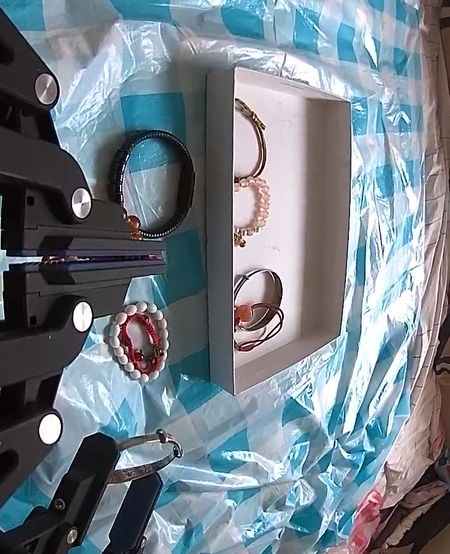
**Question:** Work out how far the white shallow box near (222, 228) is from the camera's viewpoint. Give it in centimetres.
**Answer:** about 29.3 centimetres

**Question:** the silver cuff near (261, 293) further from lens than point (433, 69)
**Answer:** no

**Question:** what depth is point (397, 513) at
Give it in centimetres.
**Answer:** about 104.8 centimetres

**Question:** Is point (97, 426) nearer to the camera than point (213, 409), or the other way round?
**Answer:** point (97, 426)

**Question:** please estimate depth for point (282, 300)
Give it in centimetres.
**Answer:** about 40.2 centimetres

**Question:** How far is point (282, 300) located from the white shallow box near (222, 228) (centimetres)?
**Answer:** about 14.3 centimetres

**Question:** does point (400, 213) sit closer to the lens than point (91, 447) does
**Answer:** no

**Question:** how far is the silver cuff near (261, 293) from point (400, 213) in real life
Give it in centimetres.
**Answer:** about 40.4 centimetres

